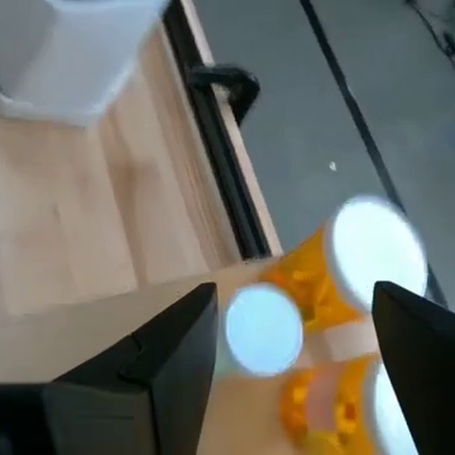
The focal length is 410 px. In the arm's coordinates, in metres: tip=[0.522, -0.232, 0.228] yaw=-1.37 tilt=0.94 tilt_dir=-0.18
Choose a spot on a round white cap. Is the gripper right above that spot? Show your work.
Round white cap: at (262, 316)
Going straight down, the gripper lands at: (270, 316)
Error right in the image ≈ -0.002 m
Error up in the image ≈ -0.001 m
Image right, in the arm's axes = (cos(yaw), sin(yaw)) = (cos(-1.37), sin(-1.37)) = (0.199, -0.980)
Image up, in the arm's axes = (-sin(yaw), cos(yaw)) = (0.980, 0.199)
Move = error right × image right + error up × image up = -0.002 × (0.199, -0.980) + (-0.001) × (0.980, 0.199) = (-0.001, 0.002) m
Target = tip + move = (0.522, -0.232) + (-0.001, 0.002) = (0.521, -0.230) m
Length of the move = √((-0.001)² + 0.002²) = 0.002 m
Lined up (within 0.02 m)? 0.002 < 0.02, so yes
